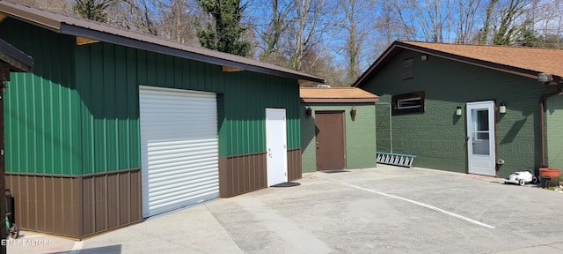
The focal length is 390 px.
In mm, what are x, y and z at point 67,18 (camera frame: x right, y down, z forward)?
(-3160, -1590, 5680)

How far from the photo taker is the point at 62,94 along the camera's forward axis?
5.37 metres

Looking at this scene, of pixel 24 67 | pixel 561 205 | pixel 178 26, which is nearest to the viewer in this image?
pixel 24 67

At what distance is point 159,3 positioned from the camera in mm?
20500

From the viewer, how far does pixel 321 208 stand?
23.4 feet

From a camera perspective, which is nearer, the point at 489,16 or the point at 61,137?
the point at 61,137

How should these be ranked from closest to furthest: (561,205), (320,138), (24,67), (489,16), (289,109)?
(24,67)
(561,205)
(289,109)
(320,138)
(489,16)

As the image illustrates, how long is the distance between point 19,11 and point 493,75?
35.7 feet

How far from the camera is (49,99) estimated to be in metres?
5.48

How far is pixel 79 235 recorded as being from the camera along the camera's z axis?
209 inches

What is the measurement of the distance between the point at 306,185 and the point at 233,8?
11.6 m

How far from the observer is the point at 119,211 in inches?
232

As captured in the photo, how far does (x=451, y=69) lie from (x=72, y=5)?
16504 mm

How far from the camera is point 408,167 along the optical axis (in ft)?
44.3

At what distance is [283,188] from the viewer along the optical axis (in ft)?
31.3

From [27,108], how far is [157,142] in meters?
2.01

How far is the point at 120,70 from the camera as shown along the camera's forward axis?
19.4 ft

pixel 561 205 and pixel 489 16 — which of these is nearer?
pixel 561 205

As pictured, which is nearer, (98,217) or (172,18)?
(98,217)

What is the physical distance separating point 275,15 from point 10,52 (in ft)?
72.0

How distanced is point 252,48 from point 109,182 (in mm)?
18388

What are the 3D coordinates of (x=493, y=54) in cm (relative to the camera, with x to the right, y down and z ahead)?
(658, -226, 1197)

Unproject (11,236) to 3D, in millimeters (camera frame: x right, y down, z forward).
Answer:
(-3729, 1515, 5324)
